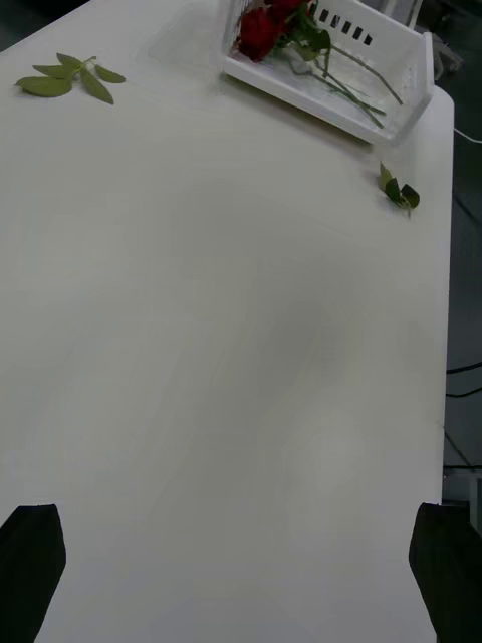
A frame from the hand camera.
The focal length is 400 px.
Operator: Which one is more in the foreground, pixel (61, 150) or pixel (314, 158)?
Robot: pixel (61, 150)
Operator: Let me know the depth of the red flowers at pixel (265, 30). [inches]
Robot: 26.7
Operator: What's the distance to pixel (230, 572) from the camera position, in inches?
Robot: 12.8
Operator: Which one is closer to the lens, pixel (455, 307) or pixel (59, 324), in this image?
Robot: pixel (59, 324)
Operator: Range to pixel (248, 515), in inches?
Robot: 13.8
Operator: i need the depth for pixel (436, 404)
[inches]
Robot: 18.7
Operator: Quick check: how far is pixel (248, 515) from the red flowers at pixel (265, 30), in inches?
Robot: 29.8
